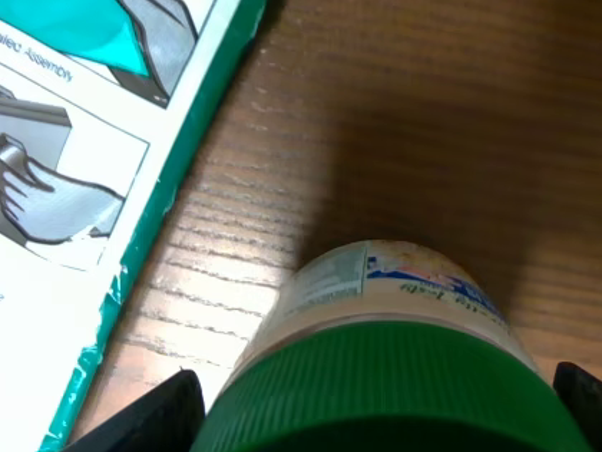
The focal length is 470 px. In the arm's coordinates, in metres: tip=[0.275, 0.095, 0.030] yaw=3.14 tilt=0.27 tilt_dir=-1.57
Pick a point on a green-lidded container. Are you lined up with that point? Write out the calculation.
Green-lidded container: pixel (387, 401)
Going straight down, the gripper lands at: (368, 334)
Offset right in the picture ~ 0.003 m
Offset up in the picture ~ 0.020 m (measured in the arm's xy plane; from this camera angle, the point appears below the landing spot)
Picture right, in the arm's axes = (cos(yaw), sin(yaw)) = (cos(3.14), sin(3.14)) = (-1.000, 0.002)
Picture up, in the arm's axes = (-sin(yaw), cos(yaw)) = (-0.002, -1.000)
Move = offset right * picture right + offset up * picture up = 0.003 * (-1.000, 0.002) + 0.020 * (-0.002, -1.000) = (-0.003, -0.020) m
New position = tip + move = (0.275, 0.095) + (-0.003, -0.020) = (0.272, 0.075) m
Length of the move = sqrt((-0.003)**2 + (-0.020)**2) = 0.02022 m
Lined up (within 0.02 m)? 0.02022 >= 0.02, so no
